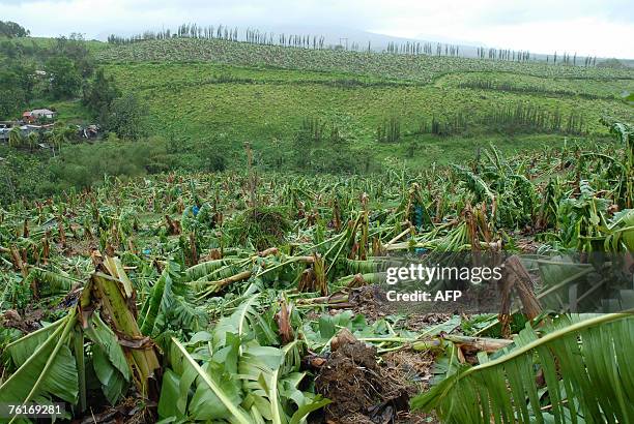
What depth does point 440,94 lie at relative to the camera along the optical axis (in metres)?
50.2

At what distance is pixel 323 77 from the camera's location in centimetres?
5912

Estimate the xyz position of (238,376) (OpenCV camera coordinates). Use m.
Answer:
(-0.37, 0.79, 2.33)

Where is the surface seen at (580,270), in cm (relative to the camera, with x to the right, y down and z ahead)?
(136, 30, 253)

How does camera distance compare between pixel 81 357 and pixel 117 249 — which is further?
pixel 117 249

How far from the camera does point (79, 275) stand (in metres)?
6.84

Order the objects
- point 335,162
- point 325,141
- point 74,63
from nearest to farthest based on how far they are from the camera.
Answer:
point 335,162
point 325,141
point 74,63

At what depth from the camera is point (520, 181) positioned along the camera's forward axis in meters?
6.90

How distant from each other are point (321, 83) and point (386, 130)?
16223 mm

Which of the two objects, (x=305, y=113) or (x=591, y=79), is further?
(x=591, y=79)

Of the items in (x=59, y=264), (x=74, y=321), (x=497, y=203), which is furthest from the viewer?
(x=59, y=264)

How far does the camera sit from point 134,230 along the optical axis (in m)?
12.7

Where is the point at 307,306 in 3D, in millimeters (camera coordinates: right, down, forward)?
(-79, 764, 3951)

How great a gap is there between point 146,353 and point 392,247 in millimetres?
3283

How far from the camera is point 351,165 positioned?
32.2 meters

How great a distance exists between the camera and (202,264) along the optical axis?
5.44 m

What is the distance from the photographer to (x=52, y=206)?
16.2 metres

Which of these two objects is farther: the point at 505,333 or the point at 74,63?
the point at 74,63

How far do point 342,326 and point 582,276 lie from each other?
1.42 meters

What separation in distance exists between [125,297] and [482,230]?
3562mm

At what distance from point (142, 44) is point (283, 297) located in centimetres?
8440

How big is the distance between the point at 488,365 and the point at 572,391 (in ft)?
0.84

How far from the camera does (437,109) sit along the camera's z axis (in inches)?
1816
